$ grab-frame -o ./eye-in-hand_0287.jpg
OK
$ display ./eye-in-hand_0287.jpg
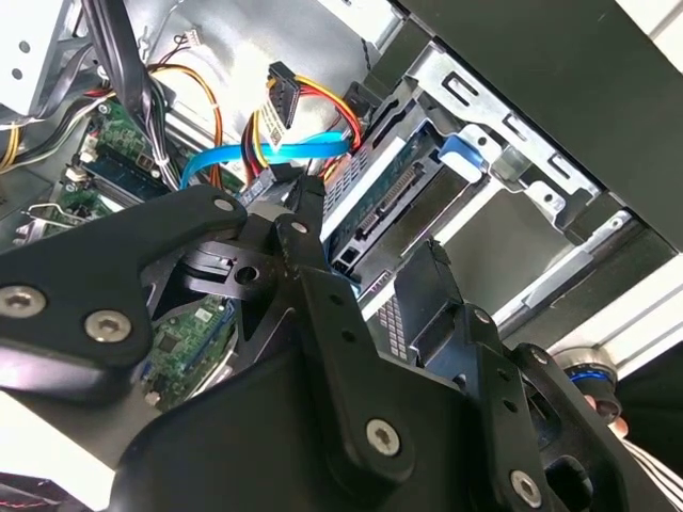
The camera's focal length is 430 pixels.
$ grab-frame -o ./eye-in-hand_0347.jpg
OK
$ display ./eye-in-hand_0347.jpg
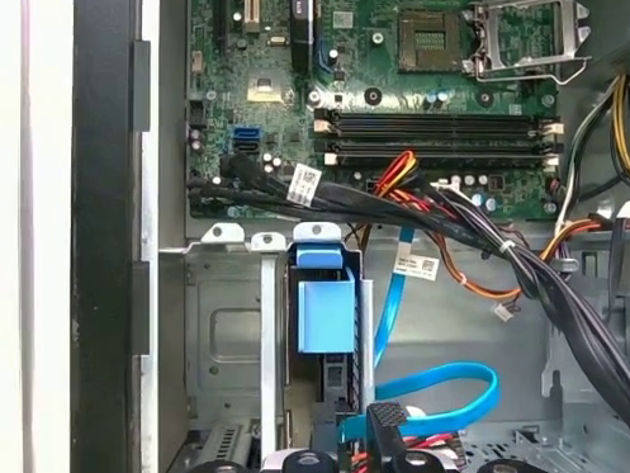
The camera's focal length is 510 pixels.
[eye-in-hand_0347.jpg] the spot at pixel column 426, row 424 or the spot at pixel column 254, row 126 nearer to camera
The spot at pixel column 426, row 424
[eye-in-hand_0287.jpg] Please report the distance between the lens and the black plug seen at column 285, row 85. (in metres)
Approx. 0.170m
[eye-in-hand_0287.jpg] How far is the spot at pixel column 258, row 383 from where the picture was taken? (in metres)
Approx. 0.069m
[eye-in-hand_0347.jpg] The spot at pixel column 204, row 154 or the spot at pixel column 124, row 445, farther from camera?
The spot at pixel column 204, row 154
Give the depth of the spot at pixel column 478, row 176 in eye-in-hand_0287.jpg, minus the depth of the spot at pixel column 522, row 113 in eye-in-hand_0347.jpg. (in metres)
-0.182m
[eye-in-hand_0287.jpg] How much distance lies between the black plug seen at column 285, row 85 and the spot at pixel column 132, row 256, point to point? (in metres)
Approx. 0.117m
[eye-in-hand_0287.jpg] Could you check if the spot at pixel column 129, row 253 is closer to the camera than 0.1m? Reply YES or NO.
YES
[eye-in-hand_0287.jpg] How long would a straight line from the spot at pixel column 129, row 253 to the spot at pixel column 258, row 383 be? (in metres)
Approx. 0.034m
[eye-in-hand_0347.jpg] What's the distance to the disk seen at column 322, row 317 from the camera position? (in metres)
Approx. 0.185m
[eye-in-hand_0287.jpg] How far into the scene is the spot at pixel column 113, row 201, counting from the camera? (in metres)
Approx. 0.315m
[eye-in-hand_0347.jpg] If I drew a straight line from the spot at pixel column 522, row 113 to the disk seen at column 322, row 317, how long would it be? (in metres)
Approx. 0.231m
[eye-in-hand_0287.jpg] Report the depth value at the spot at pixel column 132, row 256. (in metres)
Approx. 0.076m
